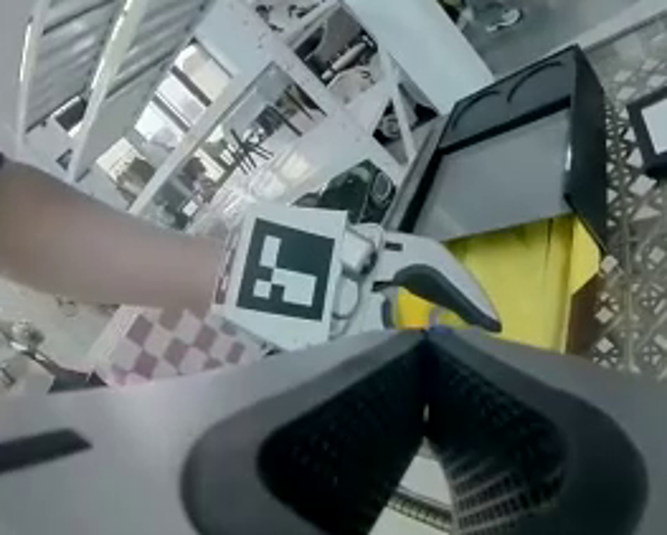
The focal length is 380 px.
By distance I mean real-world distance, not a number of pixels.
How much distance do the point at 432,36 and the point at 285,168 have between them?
90.0cm

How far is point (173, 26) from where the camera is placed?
1492 mm

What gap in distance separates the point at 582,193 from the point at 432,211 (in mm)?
180

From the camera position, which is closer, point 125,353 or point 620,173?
point 620,173

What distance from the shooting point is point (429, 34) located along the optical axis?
3.965 feet

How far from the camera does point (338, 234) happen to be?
0.243 m

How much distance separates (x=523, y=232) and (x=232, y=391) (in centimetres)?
35.3

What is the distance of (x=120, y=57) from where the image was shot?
1.253m

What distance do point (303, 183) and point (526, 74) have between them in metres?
1.112

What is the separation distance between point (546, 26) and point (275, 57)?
4.372 feet

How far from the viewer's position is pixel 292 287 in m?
0.232

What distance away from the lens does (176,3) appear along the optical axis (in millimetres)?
1255

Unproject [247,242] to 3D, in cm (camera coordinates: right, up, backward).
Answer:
(-4.8, 1.3, -22.3)

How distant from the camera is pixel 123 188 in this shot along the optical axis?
531.2 cm

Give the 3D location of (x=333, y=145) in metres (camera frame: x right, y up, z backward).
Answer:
(-0.011, 0.456, -1.431)

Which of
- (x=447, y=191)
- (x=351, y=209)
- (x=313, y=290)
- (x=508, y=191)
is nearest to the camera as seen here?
(x=313, y=290)

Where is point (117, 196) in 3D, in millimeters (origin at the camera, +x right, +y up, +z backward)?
(-3061, 837, -5318)

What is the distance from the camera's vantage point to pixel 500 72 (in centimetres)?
149.5

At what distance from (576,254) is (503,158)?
152 mm

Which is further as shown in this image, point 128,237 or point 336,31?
point 336,31

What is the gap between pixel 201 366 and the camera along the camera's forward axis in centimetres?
138.2

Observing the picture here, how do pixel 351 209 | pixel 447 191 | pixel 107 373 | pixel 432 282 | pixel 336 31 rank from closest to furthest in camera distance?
pixel 432 282 → pixel 447 191 → pixel 107 373 → pixel 351 209 → pixel 336 31
